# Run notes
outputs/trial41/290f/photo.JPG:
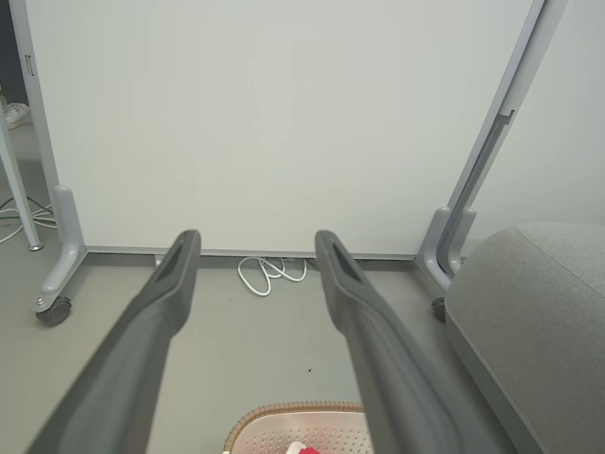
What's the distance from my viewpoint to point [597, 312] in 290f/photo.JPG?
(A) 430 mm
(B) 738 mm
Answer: A
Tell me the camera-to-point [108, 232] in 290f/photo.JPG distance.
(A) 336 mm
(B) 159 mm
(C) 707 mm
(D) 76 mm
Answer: C
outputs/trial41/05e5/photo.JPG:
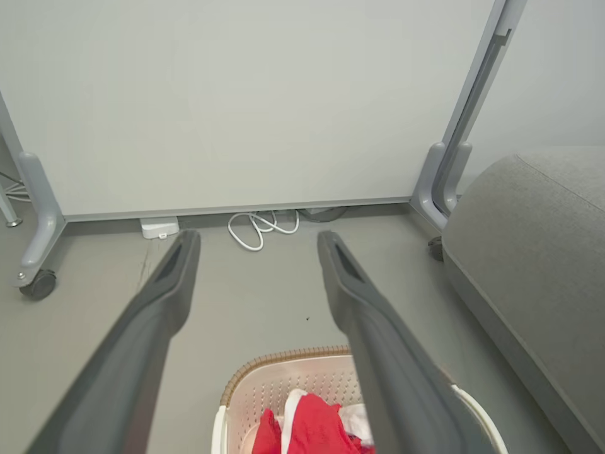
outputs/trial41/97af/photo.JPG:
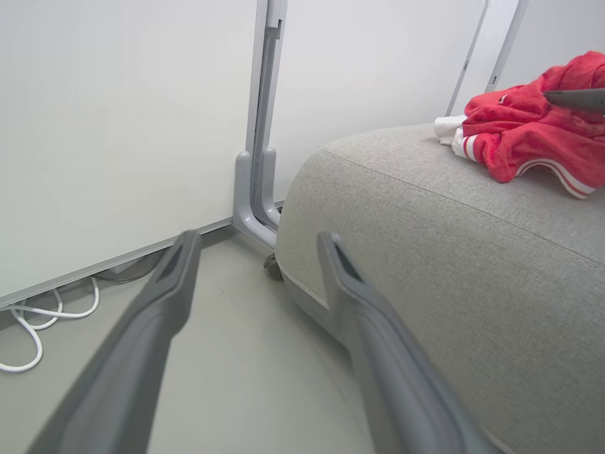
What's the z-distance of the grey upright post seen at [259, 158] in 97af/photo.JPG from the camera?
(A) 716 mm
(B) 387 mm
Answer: A
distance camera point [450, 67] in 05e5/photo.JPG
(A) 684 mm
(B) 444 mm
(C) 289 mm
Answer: A
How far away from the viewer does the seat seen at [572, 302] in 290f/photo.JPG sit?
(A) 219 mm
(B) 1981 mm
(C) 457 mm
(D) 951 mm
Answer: C
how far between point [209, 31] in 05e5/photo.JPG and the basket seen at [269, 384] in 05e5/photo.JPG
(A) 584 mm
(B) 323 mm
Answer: A
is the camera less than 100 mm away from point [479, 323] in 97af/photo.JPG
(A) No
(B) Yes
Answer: A
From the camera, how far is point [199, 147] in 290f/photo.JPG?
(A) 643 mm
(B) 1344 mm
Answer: A
